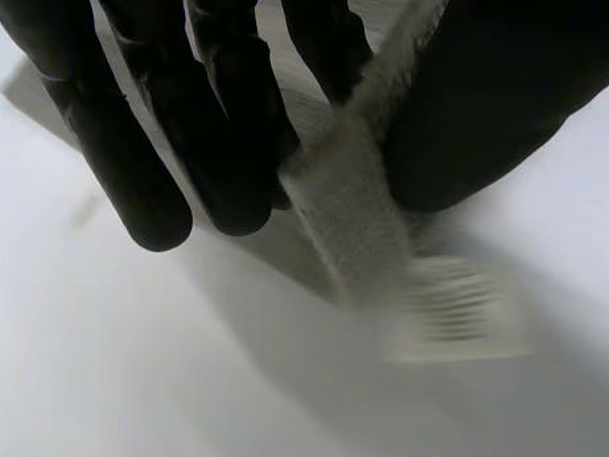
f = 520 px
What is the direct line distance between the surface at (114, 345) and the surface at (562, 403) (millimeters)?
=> 175mm
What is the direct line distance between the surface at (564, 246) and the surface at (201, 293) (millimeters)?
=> 137mm
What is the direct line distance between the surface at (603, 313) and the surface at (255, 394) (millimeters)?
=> 120mm
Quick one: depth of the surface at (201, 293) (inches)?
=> 8.5in
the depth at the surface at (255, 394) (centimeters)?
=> 18.9cm
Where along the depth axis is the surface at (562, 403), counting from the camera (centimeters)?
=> 16.0cm
